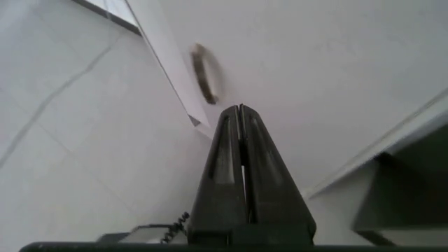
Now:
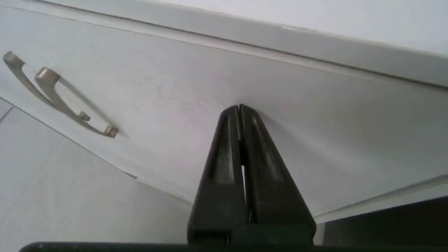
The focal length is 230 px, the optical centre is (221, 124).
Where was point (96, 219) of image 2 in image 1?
[158, 150]
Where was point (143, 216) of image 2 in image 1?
[197, 157]
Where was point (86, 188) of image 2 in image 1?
[153, 125]
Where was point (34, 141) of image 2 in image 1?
[118, 80]
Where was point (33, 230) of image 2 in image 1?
[109, 148]
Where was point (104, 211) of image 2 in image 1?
[165, 146]
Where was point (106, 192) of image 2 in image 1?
[169, 131]
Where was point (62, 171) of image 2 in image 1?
[137, 108]
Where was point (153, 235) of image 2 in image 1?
[202, 174]
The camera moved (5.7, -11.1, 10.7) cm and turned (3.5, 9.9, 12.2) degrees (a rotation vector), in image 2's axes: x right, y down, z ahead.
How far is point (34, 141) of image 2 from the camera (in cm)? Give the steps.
Match in image 1: (118, 80)
Lens distortion: small
With the camera's turn undone = (118, 80) rotated by (-3.5, -9.9, -12.2) degrees = (61, 120)
Parallax in x = 61 − 34 = 27 px
Pixels from centre = 61 − 221 = -160 px
Depth = (focal length × move right − pixels from centre × move ahead) ÷ parallax = (230 × 5.7 − (-160) × 10.7) ÷ 27 = (1311 − (-1712)) ÷ 27 = 3023 ÷ 27 = 112.0 cm
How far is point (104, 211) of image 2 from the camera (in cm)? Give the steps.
Match in image 1: (165, 146)
Lens distortion: small
With the camera's turn undone = (165, 146) rotated by (-3.5, -9.9, -12.2) degrees = (128, 178)
Parallax in y = 178 − 211 = -33 px
Pixels from centre = 178 − 124 = 54 px
Depth = (focal length × move down − pixels from centre × move ahead) ÷ parallax = (230 × (-11.1) − 54 × 10.7) ÷ (-33) = (-2553 − 577.8) ÷ (-33) = -3130.8 ÷ (-33) = 94.9 cm
